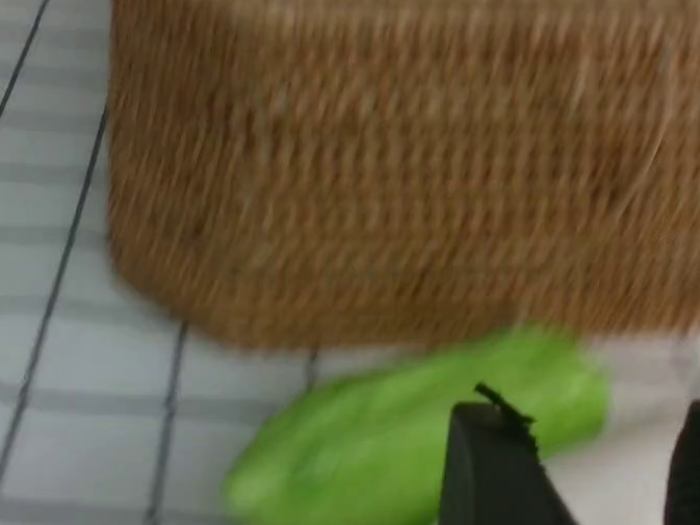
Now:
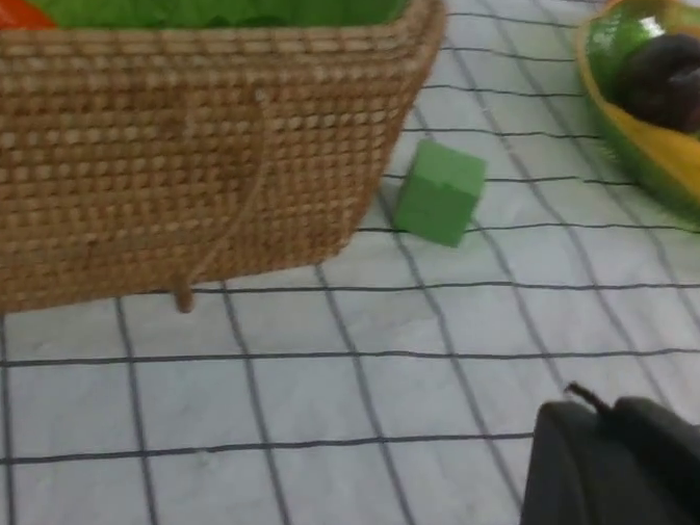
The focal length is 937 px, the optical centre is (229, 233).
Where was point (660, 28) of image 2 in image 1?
out of view
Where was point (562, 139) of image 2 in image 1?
out of view
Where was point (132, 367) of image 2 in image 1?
hidden
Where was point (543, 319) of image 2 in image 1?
out of view
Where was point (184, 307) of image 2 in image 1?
hidden
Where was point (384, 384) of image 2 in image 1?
out of view
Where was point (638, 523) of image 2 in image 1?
on the gripper
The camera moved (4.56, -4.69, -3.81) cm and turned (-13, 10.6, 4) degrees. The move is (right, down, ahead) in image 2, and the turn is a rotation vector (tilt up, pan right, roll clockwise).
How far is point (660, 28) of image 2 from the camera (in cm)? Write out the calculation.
Match in image 1: out of view, so can't triangulate
Depth ≈ 60.0 cm
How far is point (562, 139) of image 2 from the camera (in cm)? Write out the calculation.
Match in image 1: out of view, so can't triangulate
Depth ≈ 55.5 cm
